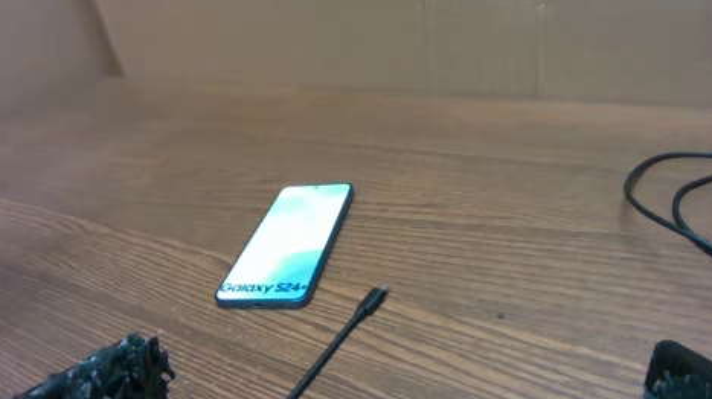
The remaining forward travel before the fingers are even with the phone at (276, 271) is 251 mm.
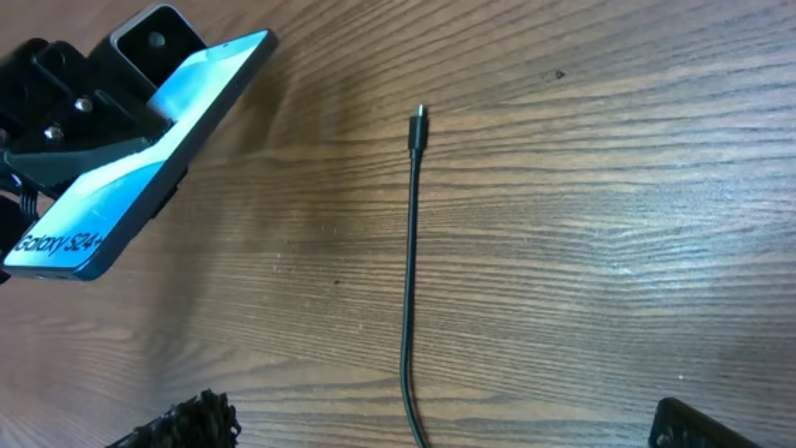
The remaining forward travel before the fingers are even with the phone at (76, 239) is 101 mm.
